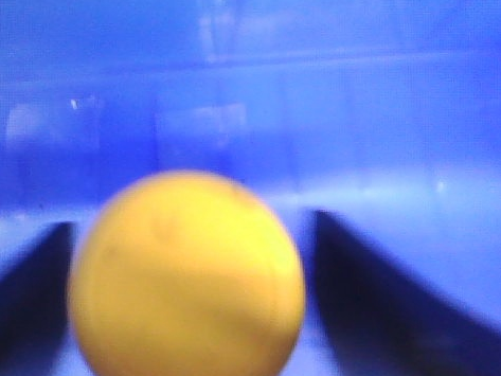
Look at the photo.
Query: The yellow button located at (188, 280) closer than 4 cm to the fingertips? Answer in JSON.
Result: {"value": true}
